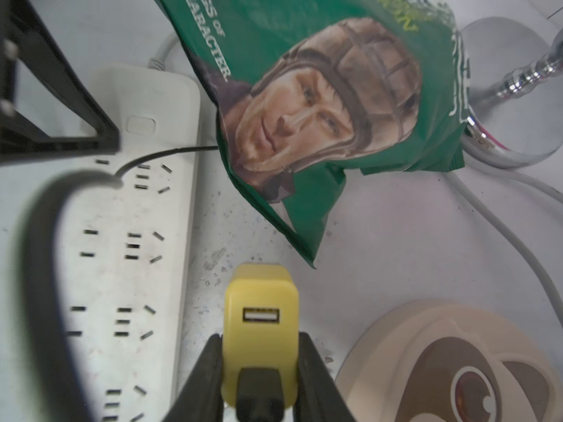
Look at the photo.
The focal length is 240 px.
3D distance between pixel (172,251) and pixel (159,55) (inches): 6
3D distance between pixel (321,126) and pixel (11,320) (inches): 9
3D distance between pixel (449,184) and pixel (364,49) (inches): 7
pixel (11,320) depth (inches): 5
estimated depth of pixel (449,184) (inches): 10
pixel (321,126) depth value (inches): 5
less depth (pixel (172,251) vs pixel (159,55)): pixel (172,251)
